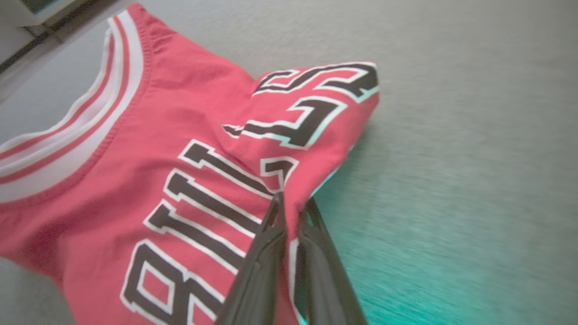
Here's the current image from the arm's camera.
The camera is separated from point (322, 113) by 8.9 centimetres.
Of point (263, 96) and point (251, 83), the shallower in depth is point (263, 96).
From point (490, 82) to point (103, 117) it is 23.5 centimetres.
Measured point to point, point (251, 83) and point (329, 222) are 9.8 centimetres apart.
